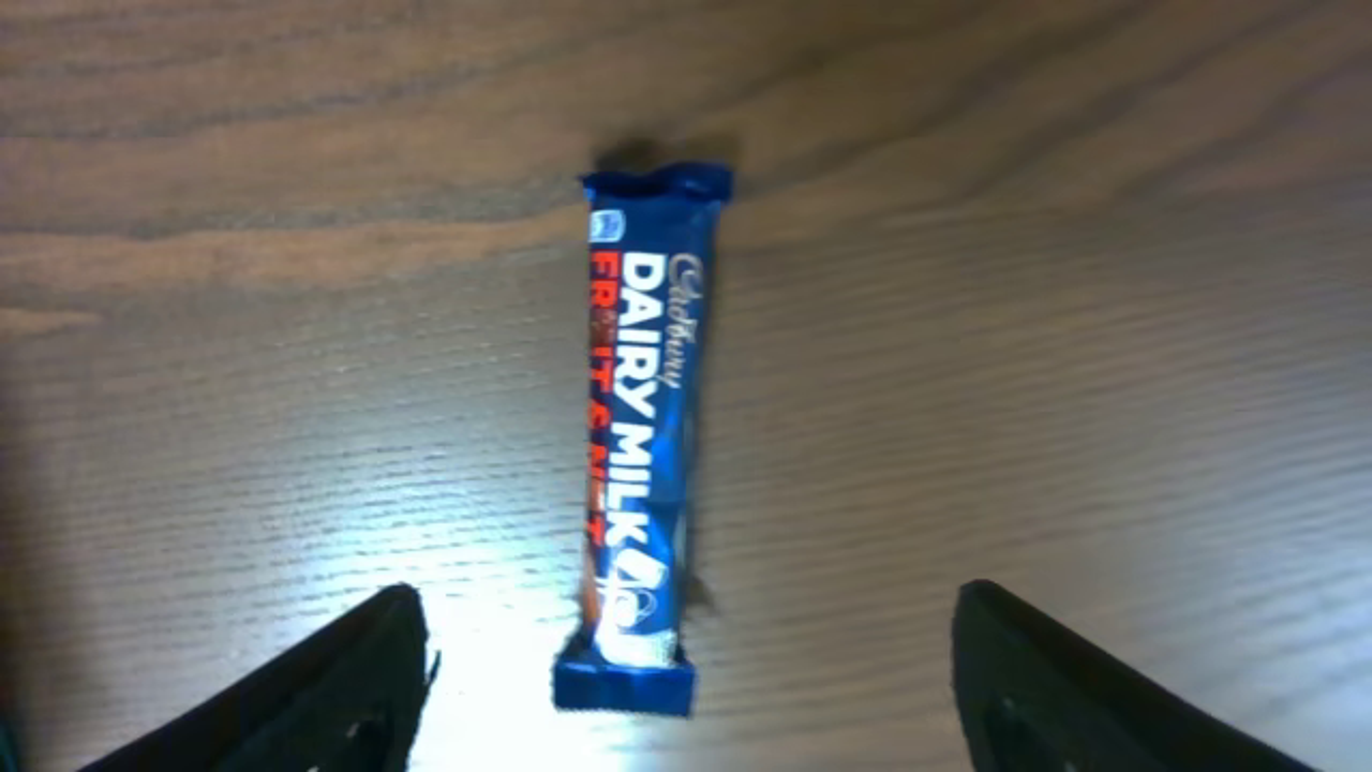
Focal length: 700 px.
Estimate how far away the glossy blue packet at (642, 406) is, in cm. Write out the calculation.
Physical size ~ 14.0 cm
Opposite edges: (624, 710), (657, 172)
Size in the image = sqrt((657 - 624)**2 + (710 - 172)**2) = 539 px
Distance from the camera = focal length * physical size / size in the image = 700 * 14.0 / 539 = 18.2 cm
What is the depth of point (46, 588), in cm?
20.4
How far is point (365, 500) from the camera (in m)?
0.200
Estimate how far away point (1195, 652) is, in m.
0.213
